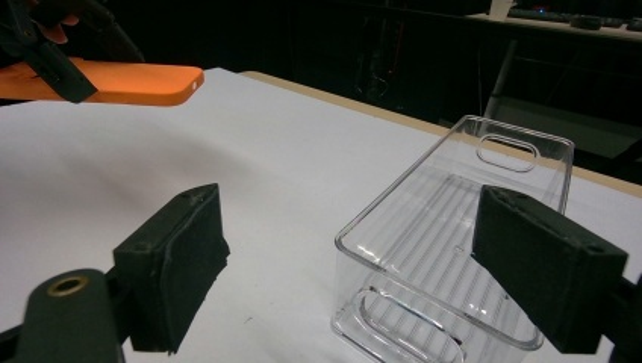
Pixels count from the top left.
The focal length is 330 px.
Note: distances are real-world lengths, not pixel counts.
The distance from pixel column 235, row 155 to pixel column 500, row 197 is 34.7 cm.
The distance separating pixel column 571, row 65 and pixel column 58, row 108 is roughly 183.0 cm.
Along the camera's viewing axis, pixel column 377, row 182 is 36.5 cm out.
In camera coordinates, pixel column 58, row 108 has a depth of 48.2 cm.
